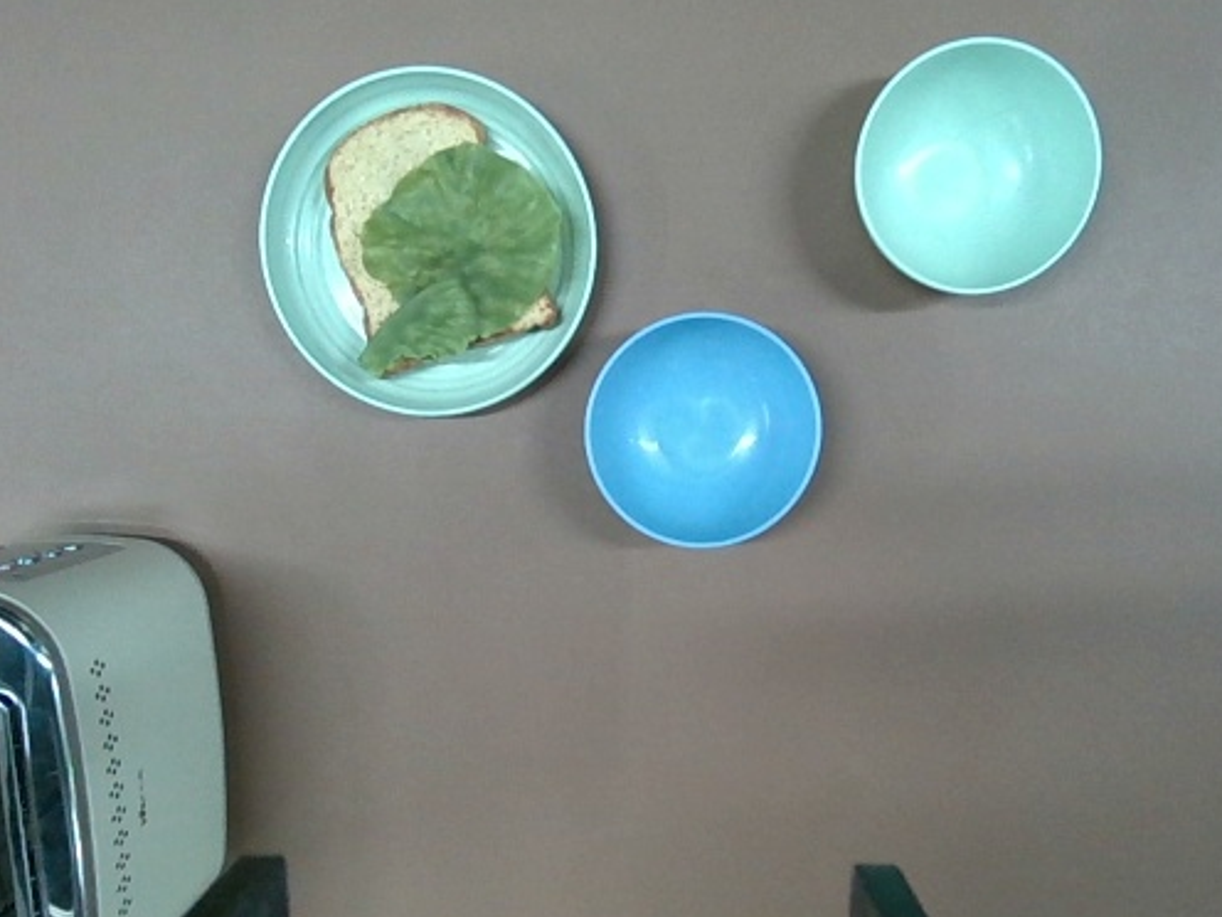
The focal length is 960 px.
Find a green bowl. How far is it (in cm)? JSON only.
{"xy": [976, 168], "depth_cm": 56.5}
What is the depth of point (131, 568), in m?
0.55
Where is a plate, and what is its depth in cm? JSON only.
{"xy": [309, 287], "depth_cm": 57.8}
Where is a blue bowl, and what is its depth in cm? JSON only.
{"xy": [703, 415], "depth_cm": 59.6}
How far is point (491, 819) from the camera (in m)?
0.65
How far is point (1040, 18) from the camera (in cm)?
56.0
